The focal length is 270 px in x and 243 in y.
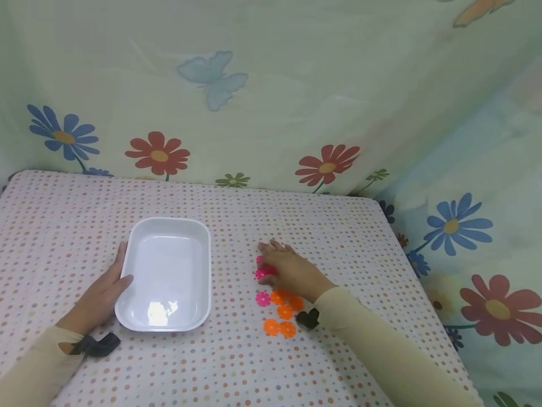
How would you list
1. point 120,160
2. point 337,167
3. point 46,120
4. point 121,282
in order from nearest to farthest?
point 121,282 → point 46,120 → point 120,160 → point 337,167

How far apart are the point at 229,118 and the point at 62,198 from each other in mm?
452

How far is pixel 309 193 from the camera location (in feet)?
2.713

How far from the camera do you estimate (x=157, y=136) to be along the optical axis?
0.560 metres

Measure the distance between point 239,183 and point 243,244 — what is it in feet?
0.674

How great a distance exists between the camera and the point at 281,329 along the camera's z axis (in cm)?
54.0

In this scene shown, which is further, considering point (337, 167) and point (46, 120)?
point (337, 167)

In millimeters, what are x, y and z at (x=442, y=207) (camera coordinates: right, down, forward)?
(430, 12, 781)

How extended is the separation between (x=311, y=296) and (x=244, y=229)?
0.799 feet

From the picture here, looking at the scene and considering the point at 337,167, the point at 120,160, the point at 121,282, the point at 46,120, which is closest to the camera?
the point at 121,282

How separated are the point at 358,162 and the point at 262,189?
26.5cm

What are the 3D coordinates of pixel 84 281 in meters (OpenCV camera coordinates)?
(-0.367, 0.173, 0.474)

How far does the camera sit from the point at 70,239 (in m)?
0.516

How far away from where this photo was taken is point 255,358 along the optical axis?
0.491 meters

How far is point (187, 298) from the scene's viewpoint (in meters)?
0.517

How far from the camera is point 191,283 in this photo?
53.8cm

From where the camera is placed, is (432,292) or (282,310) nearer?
(282,310)

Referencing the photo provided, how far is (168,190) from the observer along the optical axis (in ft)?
2.249

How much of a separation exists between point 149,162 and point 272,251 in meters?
0.386

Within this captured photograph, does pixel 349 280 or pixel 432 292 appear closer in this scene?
pixel 349 280

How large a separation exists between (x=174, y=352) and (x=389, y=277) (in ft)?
1.717

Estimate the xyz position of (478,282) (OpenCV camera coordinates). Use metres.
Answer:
(0.447, 0.192, 0.683)

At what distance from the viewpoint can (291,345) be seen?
52.6 centimetres
